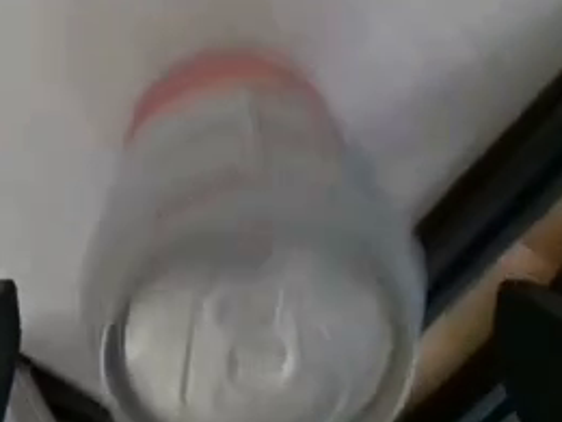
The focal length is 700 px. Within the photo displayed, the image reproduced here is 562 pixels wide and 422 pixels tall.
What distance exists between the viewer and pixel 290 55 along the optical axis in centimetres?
22.8

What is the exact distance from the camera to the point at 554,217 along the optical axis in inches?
9.85

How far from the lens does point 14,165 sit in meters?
0.236

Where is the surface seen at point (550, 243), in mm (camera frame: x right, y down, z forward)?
(92, 11, 254)

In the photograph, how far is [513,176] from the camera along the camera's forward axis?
243mm

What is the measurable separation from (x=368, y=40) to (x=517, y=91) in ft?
0.174

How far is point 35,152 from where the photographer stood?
23.5 centimetres

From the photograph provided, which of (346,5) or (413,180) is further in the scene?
(413,180)

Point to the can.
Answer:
(258, 358)

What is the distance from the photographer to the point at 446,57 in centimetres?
23.2

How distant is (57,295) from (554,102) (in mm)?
188

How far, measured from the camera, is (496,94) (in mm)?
239

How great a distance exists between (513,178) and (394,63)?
56mm

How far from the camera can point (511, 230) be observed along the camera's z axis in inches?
9.74

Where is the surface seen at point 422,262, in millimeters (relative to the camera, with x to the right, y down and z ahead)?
(49, 18, 256)

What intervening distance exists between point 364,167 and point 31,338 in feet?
0.473
